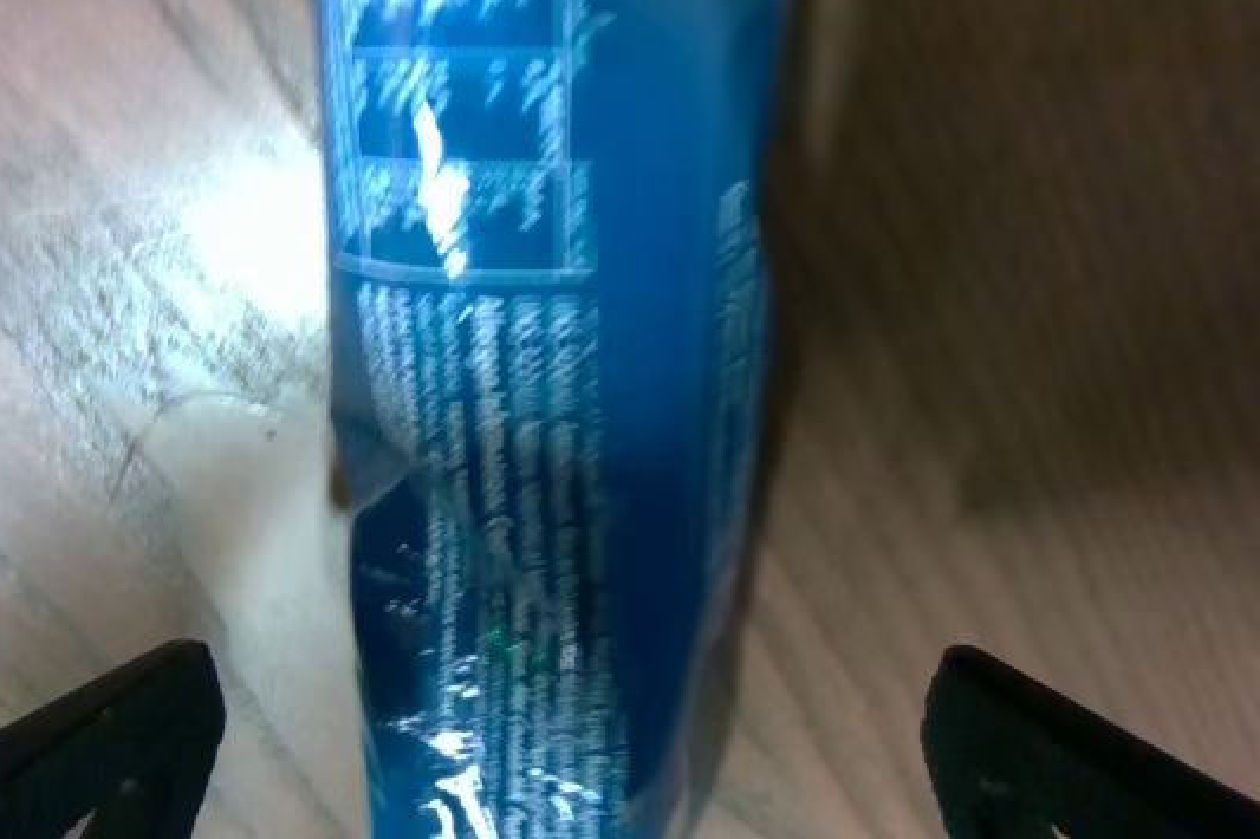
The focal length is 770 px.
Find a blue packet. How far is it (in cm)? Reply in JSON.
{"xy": [547, 114], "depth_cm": 5.7}
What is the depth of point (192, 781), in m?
0.09
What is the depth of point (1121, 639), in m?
0.12
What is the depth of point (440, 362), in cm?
6.7
